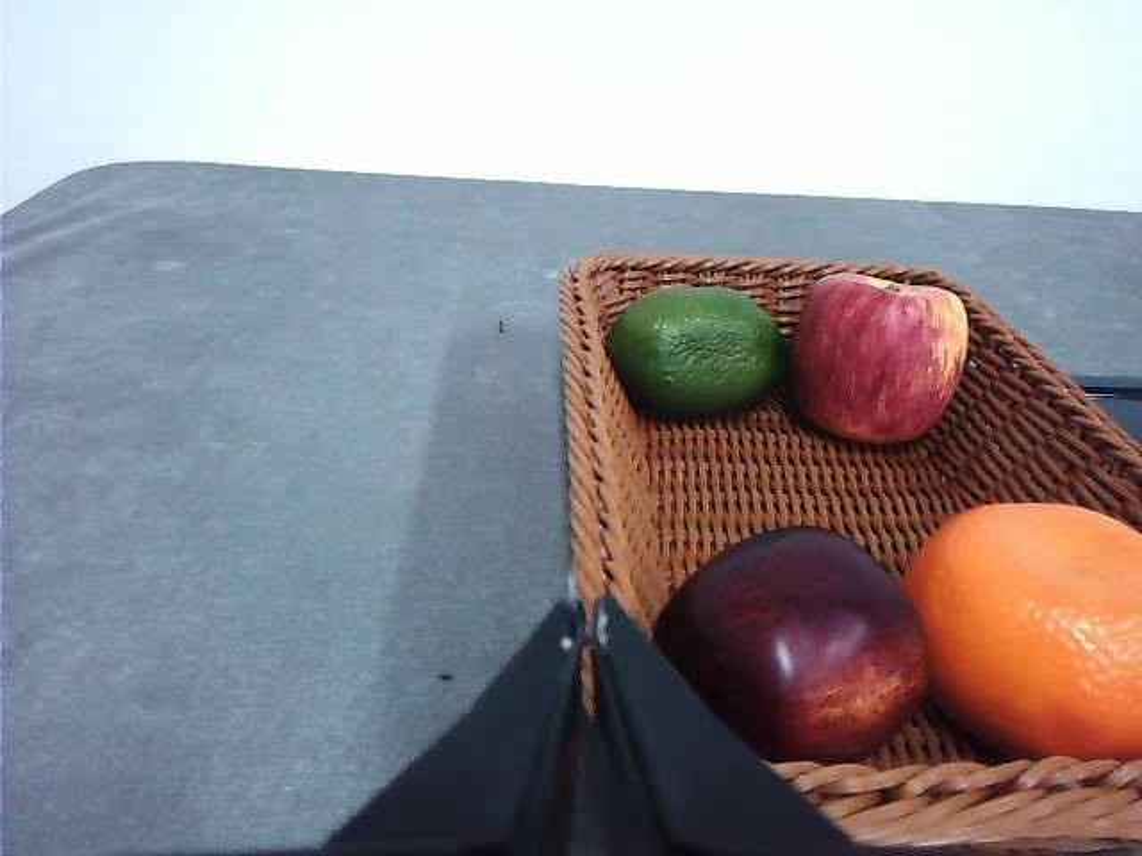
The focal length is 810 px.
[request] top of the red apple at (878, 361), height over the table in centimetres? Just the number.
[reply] 8.1
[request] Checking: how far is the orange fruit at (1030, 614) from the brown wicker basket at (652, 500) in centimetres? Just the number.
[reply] 14.5
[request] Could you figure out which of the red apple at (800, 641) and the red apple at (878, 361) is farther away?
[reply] red apple at (878, 361)
